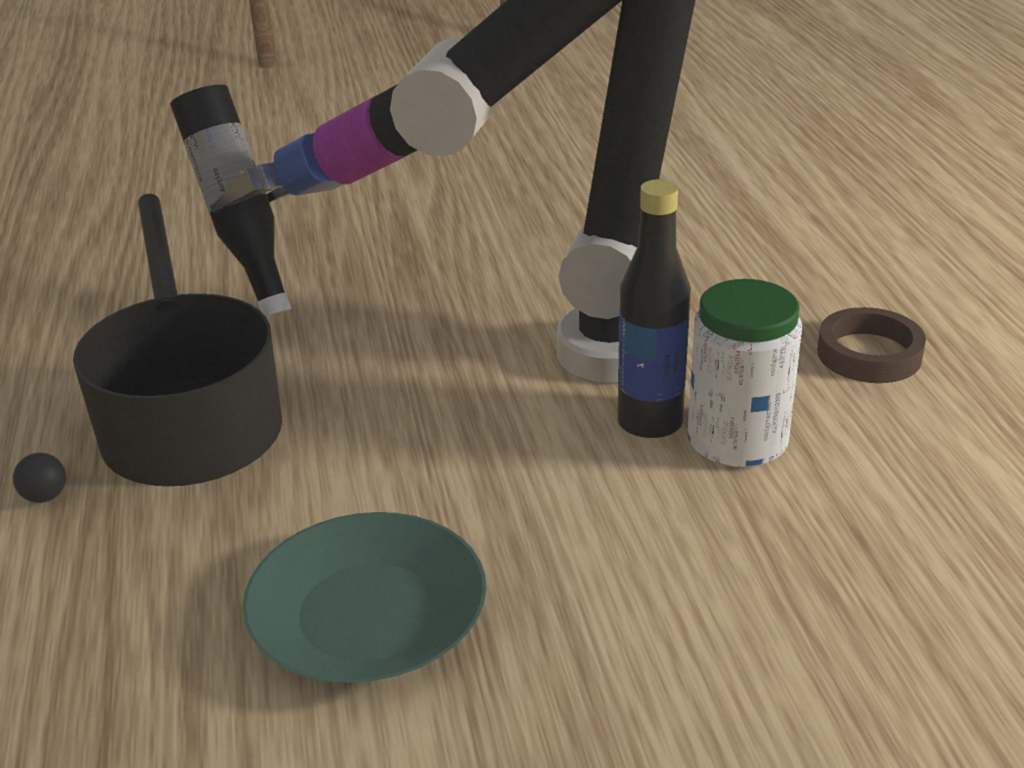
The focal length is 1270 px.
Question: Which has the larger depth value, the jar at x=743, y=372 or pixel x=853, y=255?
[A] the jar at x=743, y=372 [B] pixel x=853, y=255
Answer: [B]

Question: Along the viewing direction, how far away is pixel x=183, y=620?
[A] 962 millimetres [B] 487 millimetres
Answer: [A]

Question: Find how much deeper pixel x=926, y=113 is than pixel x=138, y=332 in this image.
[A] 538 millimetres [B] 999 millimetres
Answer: [A]

